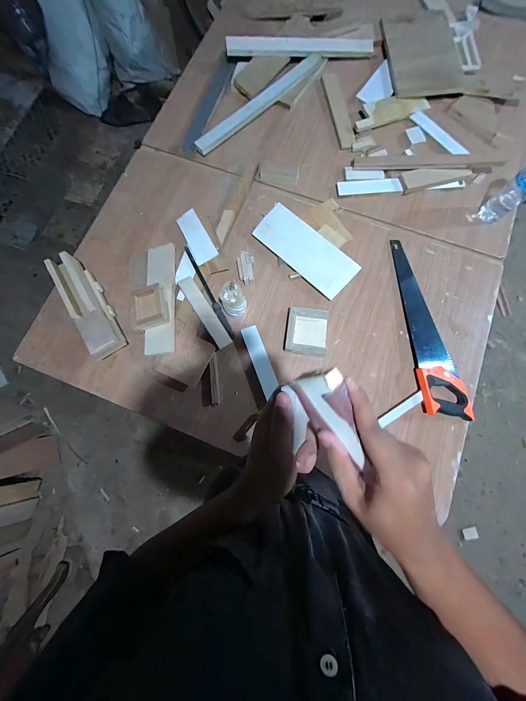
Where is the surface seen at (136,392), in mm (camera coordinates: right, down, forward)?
(-339, 113, 687)

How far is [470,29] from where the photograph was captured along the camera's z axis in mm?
922

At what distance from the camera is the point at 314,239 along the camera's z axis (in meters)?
0.73

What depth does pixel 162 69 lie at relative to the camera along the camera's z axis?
172.1 centimetres

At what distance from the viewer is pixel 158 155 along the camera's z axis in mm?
844

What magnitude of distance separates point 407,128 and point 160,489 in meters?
1.89

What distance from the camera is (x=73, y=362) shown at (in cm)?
71.3

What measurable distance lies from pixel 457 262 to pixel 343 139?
54.7 centimetres

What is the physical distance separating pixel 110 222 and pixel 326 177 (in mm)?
700

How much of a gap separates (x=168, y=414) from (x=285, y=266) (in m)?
0.53

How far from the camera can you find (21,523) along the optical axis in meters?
1.29

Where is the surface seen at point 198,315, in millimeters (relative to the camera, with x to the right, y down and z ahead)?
(-173, -95, 687)

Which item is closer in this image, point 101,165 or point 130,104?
point 101,165

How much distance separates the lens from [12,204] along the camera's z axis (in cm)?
163.2

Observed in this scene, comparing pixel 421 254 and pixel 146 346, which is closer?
pixel 146 346

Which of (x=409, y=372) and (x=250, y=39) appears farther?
(x=250, y=39)

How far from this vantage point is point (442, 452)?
65.5 centimetres

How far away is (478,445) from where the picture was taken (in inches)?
53.91

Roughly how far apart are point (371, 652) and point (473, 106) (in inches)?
54.43

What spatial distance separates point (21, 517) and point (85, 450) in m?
0.40

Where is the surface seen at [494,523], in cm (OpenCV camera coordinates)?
(117.3, 87.4, 129.2)

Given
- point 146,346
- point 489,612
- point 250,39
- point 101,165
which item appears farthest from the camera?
point 101,165

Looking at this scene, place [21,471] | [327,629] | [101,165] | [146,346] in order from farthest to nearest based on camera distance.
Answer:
1. [101,165]
2. [21,471]
3. [146,346]
4. [327,629]
